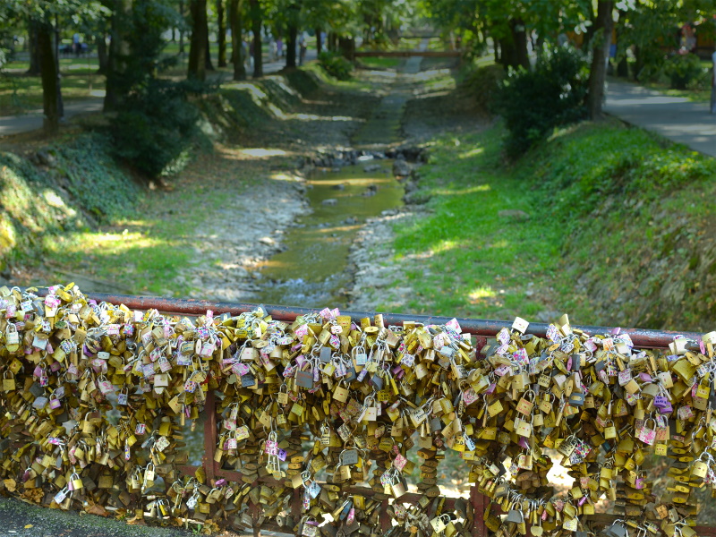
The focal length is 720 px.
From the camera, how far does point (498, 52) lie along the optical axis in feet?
129

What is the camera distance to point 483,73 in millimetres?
35531

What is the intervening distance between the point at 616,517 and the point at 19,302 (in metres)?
2.97

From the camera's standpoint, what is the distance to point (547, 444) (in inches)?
120

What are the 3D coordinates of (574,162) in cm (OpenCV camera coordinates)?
(456, -224, 1527)

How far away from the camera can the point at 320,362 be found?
314cm

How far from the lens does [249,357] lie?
3.19 metres

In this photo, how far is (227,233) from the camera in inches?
602

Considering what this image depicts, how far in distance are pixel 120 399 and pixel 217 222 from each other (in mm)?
12662

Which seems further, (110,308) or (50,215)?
(50,215)

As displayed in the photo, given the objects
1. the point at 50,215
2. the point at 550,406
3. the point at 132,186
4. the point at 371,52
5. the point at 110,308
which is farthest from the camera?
the point at 371,52

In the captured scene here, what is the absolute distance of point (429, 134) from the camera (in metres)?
28.1

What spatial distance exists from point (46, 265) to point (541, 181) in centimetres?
1057

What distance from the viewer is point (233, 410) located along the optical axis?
3.34 metres

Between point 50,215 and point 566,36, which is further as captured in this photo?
point 566,36

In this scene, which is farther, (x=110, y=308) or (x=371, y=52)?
(x=371, y=52)

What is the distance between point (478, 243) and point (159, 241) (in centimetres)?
611

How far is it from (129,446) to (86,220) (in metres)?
11.7

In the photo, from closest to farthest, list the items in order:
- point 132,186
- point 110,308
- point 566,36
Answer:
1. point 110,308
2. point 132,186
3. point 566,36

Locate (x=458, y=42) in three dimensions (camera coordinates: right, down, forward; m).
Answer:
(8.41, -18.87, 60.50)

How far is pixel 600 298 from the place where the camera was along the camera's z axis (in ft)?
32.9

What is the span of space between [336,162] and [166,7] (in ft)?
25.8

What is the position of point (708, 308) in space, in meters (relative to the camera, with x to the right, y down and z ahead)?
(3.66, 0.42, 7.57)
